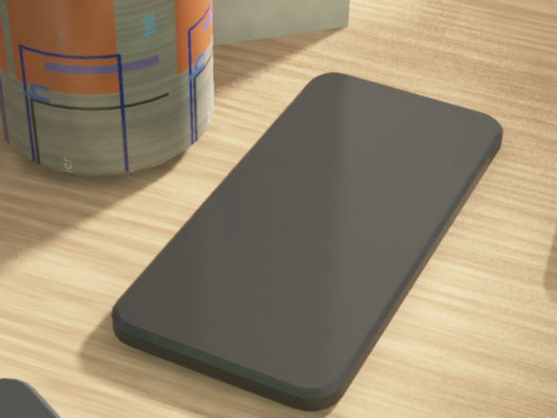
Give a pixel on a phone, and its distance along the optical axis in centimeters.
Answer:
(311,241), 41.9 centimeters

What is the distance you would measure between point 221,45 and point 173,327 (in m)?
0.164

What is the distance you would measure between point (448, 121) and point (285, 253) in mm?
90

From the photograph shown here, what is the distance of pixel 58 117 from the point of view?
0.435m

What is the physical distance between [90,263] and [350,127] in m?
0.104

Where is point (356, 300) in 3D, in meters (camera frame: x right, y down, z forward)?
(0.023, 0.027, 0.398)

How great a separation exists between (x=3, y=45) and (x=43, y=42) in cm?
1.9

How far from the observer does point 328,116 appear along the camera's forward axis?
0.471 metres

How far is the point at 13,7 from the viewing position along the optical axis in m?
0.416

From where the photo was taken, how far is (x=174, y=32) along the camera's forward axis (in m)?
0.427

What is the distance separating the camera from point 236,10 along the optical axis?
51.4 centimetres

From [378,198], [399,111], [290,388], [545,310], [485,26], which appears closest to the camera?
[290,388]

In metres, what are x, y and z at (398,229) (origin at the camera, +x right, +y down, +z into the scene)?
(0.037, 0.006, 0.424)

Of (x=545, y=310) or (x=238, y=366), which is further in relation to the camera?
(x=545, y=310)

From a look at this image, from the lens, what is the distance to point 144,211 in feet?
1.451

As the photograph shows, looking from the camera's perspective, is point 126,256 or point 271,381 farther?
point 126,256

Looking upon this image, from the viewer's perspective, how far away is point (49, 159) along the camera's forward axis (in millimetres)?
448

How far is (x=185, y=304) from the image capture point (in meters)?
0.396
